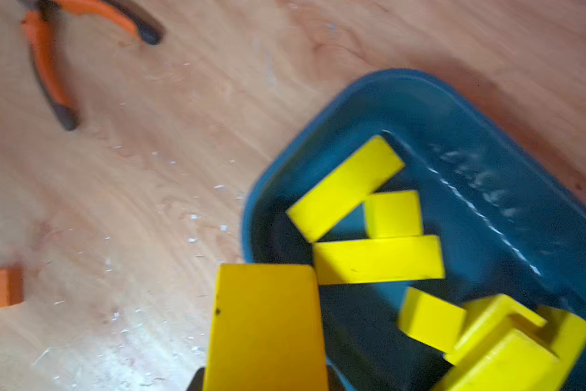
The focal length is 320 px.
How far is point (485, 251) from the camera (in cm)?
23.9
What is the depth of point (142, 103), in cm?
28.7
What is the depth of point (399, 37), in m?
0.271
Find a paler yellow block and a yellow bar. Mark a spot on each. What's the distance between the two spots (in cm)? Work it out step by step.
Paler yellow block: at (367, 169), depth ≈ 23.8 cm
Yellow bar: at (404, 259), depth ≈ 22.5 cm
Offset in the image plane ≈ 6.5 cm
Depth offset = 23.8 - 22.5 = 1.3 cm
Distance = √(offset in the image plane² + depth offset²) = √(6.5² + 1.3²) = 6.6 cm
